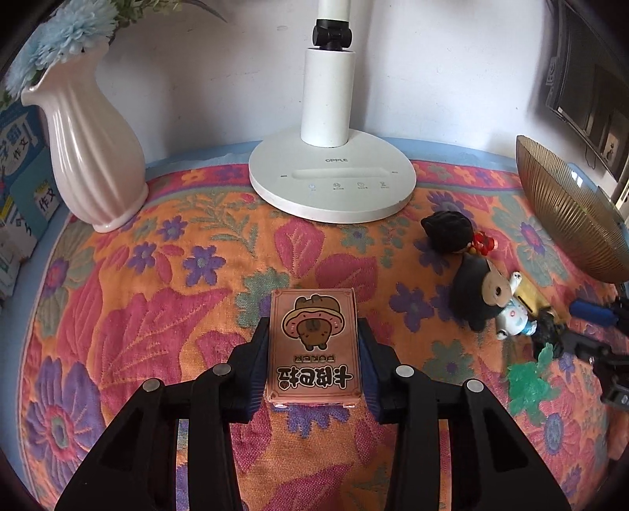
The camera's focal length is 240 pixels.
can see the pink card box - True.
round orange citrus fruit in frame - False.
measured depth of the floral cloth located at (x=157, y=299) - 13 cm.
